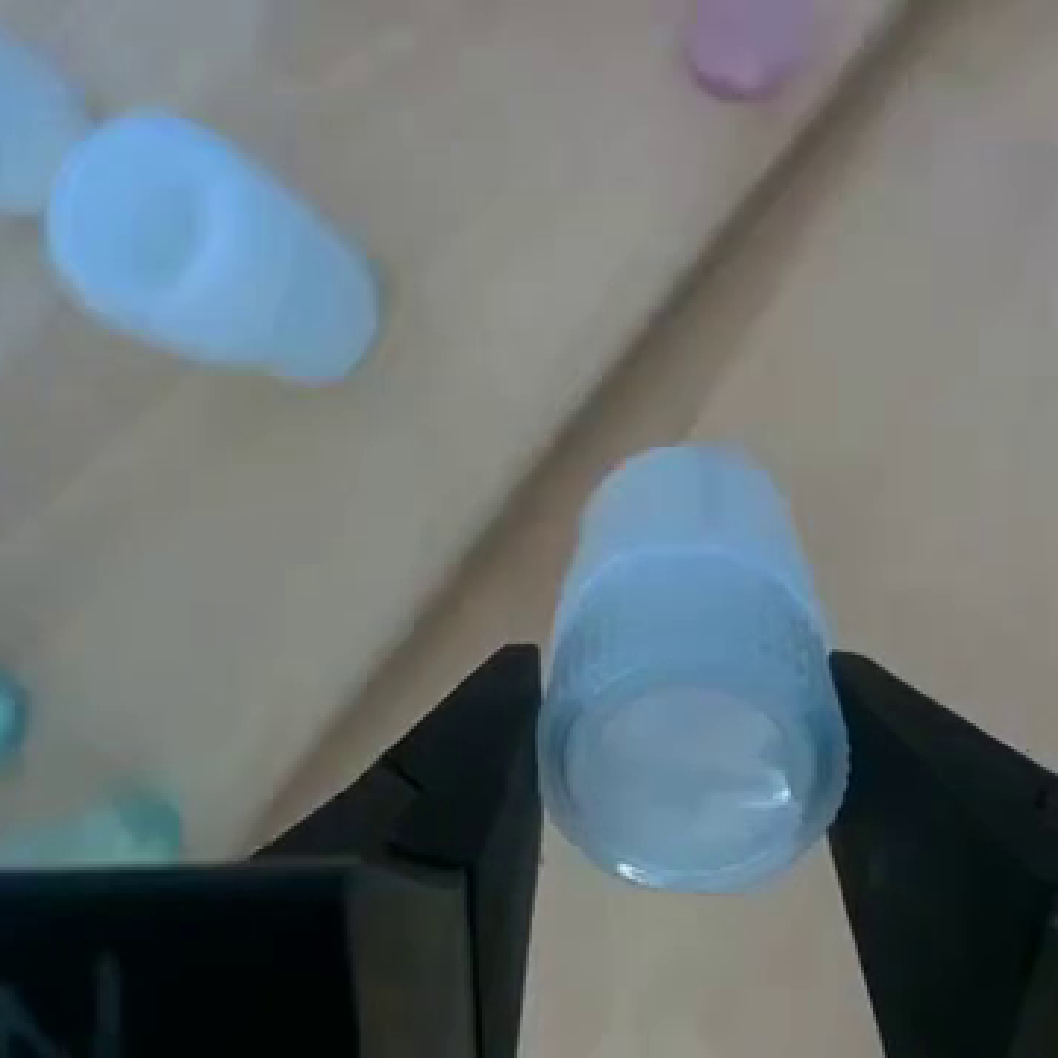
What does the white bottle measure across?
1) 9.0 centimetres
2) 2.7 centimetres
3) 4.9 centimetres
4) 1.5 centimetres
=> 2)
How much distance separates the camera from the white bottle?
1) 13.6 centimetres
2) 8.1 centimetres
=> 2)
